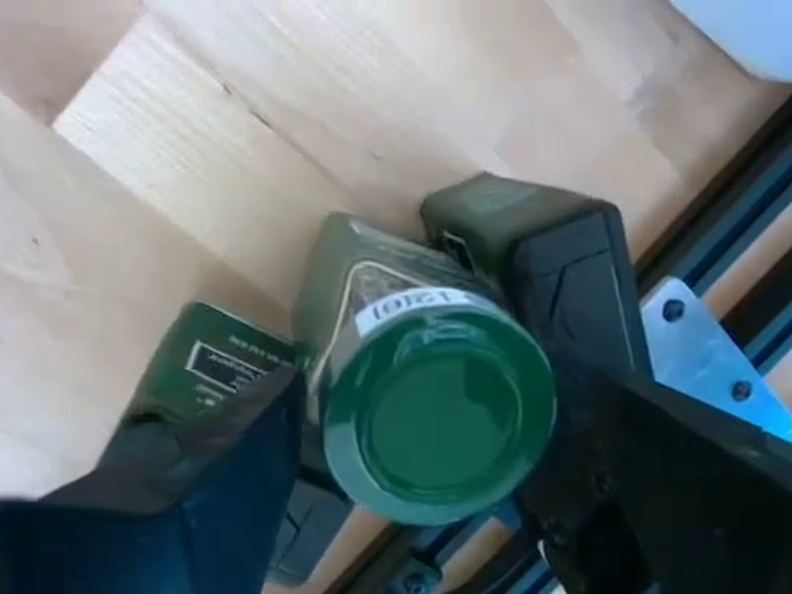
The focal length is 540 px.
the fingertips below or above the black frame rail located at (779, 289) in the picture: below
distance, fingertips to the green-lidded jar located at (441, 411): 1.6 centimetres
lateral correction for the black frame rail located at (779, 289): right
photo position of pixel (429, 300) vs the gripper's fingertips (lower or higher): higher
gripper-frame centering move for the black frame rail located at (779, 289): right 14.7 centimetres and down 2.2 centimetres
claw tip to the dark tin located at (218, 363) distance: 8.3 centimetres
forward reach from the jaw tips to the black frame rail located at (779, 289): 11.4 centimetres
